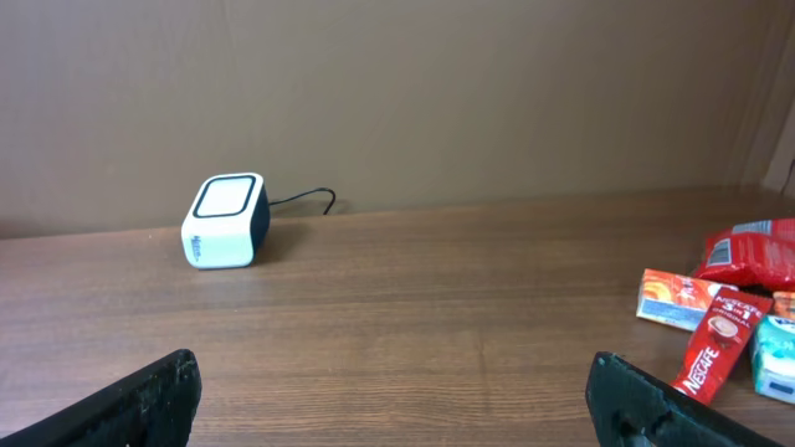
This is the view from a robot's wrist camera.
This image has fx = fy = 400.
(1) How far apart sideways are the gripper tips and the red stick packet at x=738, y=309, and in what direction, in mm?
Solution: 278 mm right
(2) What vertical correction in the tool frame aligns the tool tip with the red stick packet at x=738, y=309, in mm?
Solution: 127 mm down
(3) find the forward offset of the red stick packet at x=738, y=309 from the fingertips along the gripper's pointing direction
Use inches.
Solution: 7.7 in
